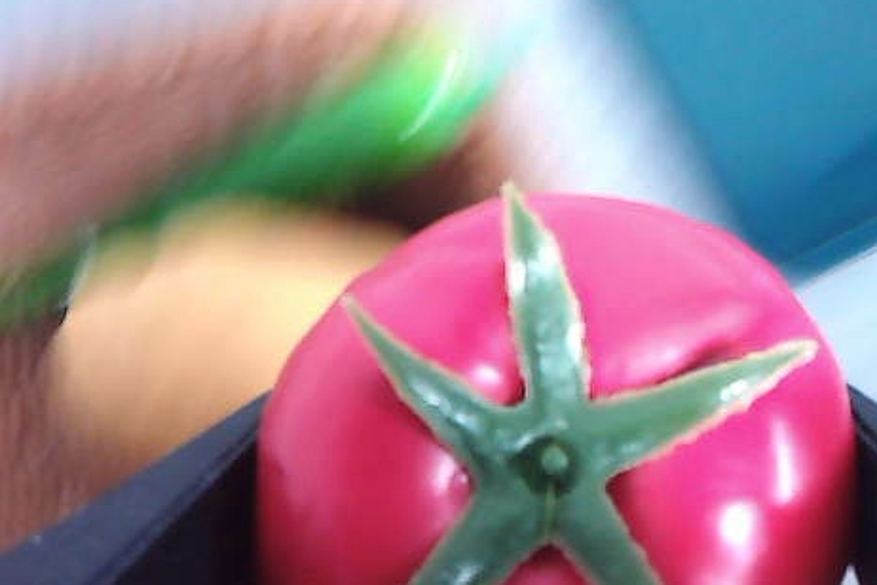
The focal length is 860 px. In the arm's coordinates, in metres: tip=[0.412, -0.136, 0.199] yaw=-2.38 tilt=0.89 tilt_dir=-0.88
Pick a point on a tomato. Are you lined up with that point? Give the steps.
Tomato: pixel (555, 441)
Where the gripper would land if lowered straight down: (565, 409)
Error right in the image ≈ -0.003 m
Error up in the image ≈ -0.011 m
Image right, in the arm's axes = (cos(yaw), sin(yaw)) = (cos(-2.38), sin(-2.38)) = (-0.724, -0.690)
Image up, in the arm's axes = (-sin(yaw), cos(yaw)) = (0.690, -0.724)
Move = error right · image right + error up · image up = -0.003 · (-0.724, -0.690) + (-0.011) · (0.690, -0.724) = (-0.005, 0.010) m
Target = tip + move = (0.412, -0.136) + (-0.005, 0.010) = (0.407, -0.126) m
Distance to move = √((-0.005)² + 0.010²) = 0.011 m
Lined up (within 0.02 m)? 0.011 < 0.02, so yes
